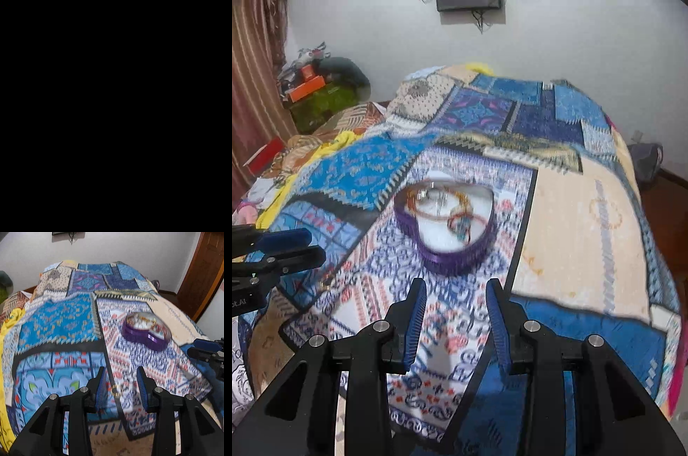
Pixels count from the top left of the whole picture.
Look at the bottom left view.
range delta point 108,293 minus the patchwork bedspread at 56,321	10.0 cm.
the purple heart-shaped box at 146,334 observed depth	18.6 cm.
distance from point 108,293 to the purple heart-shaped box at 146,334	21.9 cm.
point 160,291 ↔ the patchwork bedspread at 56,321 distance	214.4 cm.
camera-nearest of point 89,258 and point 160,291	Point 89,258.
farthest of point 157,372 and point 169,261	Point 169,261.
